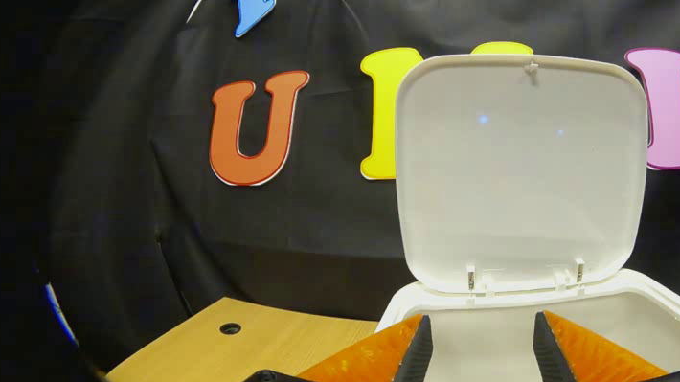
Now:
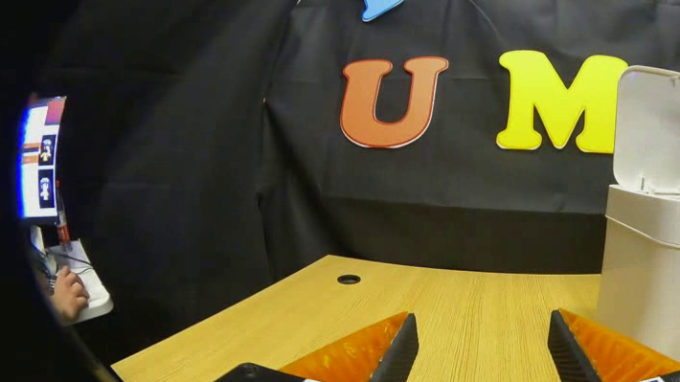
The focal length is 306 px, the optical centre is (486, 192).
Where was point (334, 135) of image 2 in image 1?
[206, 173]
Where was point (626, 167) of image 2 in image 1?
[429, 252]
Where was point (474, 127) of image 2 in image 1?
[337, 154]
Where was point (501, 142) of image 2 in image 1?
[365, 170]
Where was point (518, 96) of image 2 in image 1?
[382, 109]
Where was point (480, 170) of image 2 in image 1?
[344, 208]
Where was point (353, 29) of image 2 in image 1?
[226, 48]
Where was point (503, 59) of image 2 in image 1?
[365, 64]
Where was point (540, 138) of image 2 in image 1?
hidden
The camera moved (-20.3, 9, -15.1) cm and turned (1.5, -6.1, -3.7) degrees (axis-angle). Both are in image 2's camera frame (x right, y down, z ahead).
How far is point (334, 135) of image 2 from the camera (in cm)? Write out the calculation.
Same point in image 1: (206, 173)
Lens distortion: too large to triangulate
Depth by eye: about 71.6 cm
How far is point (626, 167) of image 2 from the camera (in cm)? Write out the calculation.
Same point in image 1: (429, 252)
Lens distortion: too large to triangulate
Depth by eye: about 36.8 cm
